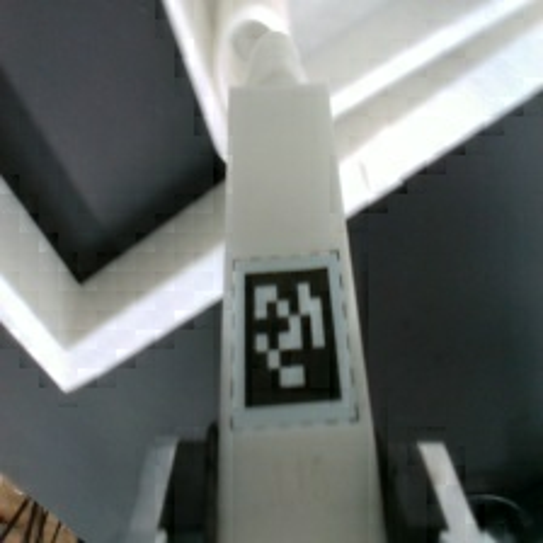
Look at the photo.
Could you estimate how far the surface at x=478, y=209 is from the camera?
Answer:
24.2 cm
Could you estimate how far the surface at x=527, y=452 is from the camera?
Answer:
37.5 cm
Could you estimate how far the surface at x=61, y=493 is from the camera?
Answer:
37.4 cm
